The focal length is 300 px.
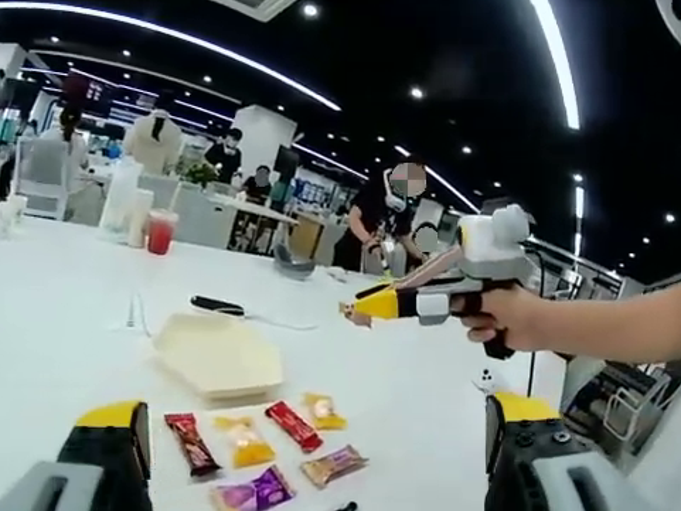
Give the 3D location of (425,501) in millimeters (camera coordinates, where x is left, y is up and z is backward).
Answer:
(-117, -307, -271)

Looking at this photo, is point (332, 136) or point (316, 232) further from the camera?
point (332, 136)

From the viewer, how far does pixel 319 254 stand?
4.945m

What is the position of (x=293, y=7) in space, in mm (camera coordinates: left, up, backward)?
(398, 2542, -2251)

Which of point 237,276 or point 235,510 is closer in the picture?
point 235,510

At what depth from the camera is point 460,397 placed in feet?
1.935

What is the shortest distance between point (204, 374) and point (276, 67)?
4.103 m

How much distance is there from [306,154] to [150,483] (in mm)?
5988

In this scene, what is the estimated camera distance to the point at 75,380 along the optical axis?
234mm

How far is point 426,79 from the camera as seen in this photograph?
3.081m

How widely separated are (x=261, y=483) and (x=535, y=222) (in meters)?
6.448

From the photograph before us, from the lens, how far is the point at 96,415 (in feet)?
0.213

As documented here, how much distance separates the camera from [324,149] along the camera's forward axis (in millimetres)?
5699

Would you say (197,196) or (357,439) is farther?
(197,196)

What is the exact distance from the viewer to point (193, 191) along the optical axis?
1737mm

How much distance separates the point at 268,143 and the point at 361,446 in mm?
5677

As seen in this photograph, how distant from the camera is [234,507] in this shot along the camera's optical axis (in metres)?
0.187
